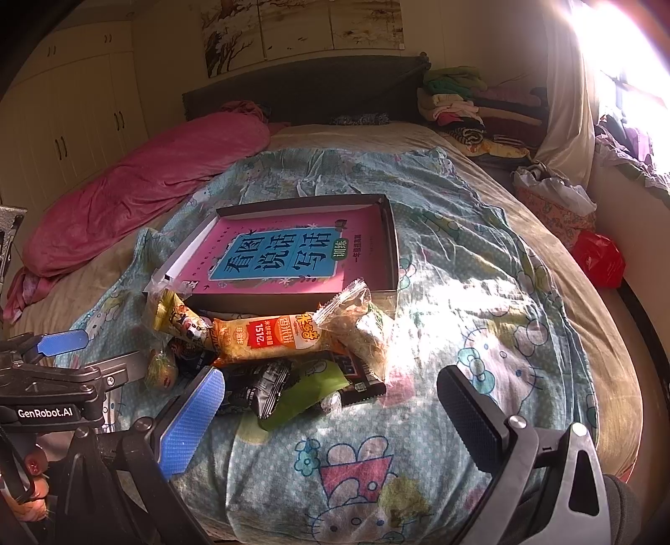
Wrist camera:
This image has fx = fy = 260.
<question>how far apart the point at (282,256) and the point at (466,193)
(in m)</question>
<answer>0.397 m.</answer>
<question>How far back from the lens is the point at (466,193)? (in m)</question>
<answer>0.452 m.</answer>
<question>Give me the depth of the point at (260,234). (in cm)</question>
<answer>38.4 cm.</answer>
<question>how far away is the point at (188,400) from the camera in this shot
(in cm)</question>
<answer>7.8 cm.</answer>
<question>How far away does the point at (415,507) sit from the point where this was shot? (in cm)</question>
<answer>12.7 cm.</answer>
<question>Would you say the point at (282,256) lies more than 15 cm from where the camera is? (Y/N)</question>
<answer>Y.</answer>
